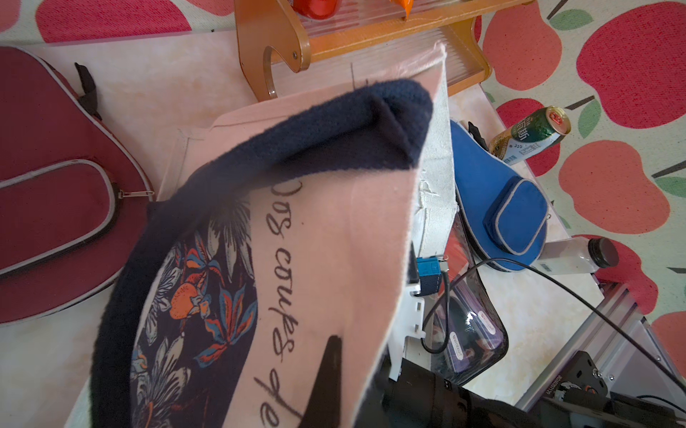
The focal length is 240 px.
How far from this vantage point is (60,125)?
26.4cm

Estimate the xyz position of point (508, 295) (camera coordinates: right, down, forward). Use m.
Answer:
(0.298, 0.140, 0.421)

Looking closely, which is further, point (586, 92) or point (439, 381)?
point (586, 92)

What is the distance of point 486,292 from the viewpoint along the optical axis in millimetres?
371

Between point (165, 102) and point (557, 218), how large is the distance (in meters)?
0.769

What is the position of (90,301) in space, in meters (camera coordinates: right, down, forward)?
(-0.266, 0.091, 0.256)

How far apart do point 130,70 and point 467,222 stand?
541 mm

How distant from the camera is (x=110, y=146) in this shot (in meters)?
0.277

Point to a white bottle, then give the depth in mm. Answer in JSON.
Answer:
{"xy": [572, 255], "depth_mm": 388}

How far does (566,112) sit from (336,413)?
69.3cm

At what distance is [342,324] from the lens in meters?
0.090

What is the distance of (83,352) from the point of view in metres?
0.245

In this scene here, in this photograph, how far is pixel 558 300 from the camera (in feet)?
1.482

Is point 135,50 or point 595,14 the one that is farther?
point 595,14

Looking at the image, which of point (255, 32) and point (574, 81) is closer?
point (255, 32)

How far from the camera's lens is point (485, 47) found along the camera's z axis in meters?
0.593

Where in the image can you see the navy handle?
(315, 148)

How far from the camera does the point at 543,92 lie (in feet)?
1.721

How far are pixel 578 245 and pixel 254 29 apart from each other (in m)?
0.555
